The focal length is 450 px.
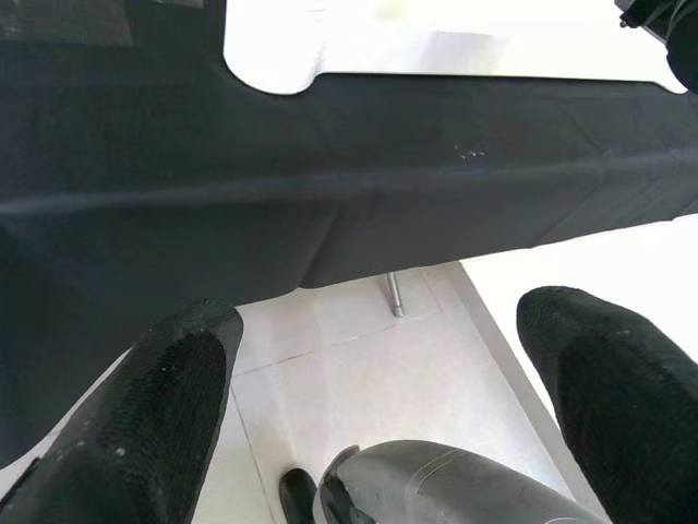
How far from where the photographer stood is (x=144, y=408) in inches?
2.46

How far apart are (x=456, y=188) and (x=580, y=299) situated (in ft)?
0.684

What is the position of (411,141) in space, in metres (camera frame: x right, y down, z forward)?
(0.037, -0.074, 0.277)

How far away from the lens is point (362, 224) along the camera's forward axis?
0.273 m

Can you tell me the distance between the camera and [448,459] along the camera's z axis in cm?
32.9

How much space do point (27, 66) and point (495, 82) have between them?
0.306 meters

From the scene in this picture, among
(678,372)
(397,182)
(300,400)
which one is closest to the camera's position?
(678,372)

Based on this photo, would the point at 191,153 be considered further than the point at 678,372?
Yes

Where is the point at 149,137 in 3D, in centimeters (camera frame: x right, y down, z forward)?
(-9.8, -6.0, 21.3)

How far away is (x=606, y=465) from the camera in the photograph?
72mm

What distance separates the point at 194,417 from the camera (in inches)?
2.77

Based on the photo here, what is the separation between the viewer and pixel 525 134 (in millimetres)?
327

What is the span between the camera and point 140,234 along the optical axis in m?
0.211

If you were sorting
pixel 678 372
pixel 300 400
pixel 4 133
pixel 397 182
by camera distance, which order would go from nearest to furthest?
pixel 678 372 → pixel 4 133 → pixel 397 182 → pixel 300 400

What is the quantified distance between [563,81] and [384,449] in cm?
36.8

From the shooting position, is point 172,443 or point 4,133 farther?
point 4,133

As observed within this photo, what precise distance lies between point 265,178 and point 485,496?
9.30 inches

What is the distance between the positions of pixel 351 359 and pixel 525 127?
77.6cm

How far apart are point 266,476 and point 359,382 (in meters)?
0.282

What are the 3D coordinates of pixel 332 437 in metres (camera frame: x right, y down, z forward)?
(-0.042, 0.366, 0.907)

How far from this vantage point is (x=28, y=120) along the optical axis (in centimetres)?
19.9

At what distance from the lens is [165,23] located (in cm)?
25.8

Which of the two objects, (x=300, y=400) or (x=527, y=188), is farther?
(x=300, y=400)
